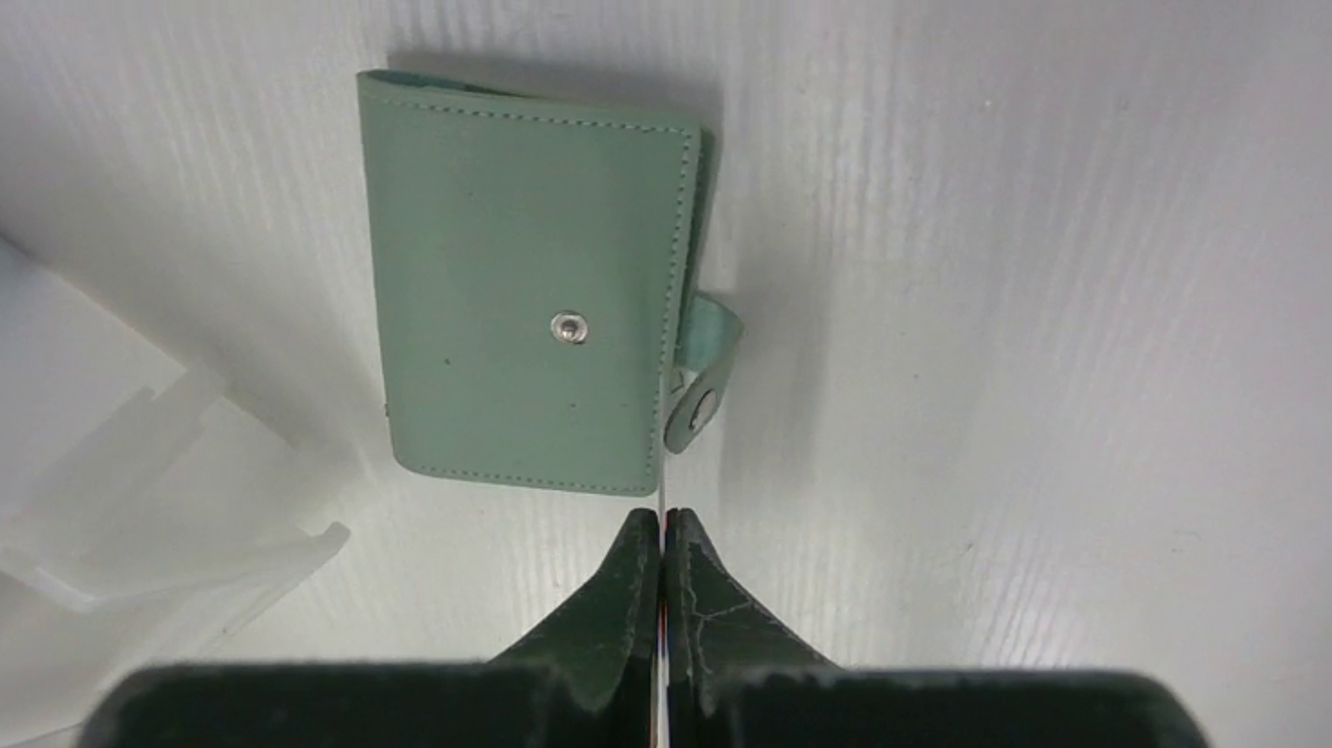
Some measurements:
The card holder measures 7.8 cm across.
